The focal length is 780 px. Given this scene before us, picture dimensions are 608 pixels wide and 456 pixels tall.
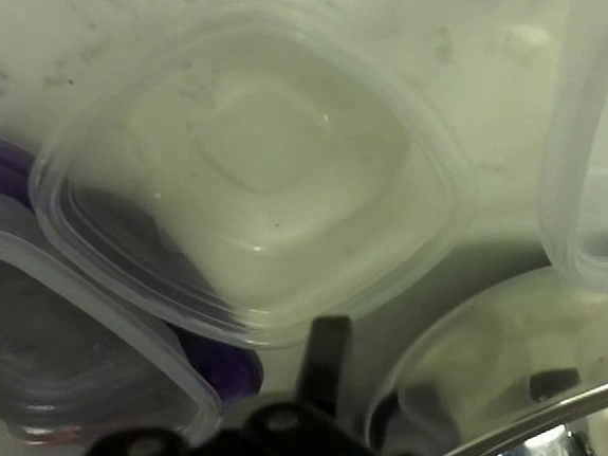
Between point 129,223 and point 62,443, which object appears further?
point 62,443

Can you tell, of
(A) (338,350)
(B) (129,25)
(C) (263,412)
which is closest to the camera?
(C) (263,412)

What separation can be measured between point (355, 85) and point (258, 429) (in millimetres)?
279

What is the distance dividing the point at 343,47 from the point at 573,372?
183 millimetres

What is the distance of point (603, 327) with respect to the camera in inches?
14.07

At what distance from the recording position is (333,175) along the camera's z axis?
0.407 m

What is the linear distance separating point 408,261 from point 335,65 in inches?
5.04

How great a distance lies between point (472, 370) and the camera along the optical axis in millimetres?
397

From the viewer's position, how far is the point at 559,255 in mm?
282

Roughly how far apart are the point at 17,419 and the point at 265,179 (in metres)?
0.230

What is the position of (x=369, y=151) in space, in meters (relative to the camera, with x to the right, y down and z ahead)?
(0.034, -0.039, 0.399)

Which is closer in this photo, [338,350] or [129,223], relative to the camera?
[338,350]

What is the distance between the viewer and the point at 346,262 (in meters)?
0.443

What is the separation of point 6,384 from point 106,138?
0.609 ft

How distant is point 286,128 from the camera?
1.275ft

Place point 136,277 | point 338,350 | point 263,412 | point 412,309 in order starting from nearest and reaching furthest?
1. point 263,412
2. point 338,350
3. point 136,277
4. point 412,309

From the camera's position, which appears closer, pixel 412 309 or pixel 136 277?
pixel 136 277

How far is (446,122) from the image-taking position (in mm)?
393

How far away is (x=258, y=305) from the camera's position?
0.462 metres

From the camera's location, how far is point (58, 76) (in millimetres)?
368

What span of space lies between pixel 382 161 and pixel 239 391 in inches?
6.50

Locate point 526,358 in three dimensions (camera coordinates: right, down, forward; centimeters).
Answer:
(11.1, 6.5, 37.3)

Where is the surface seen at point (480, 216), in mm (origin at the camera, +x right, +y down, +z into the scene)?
(102, -7, 438)
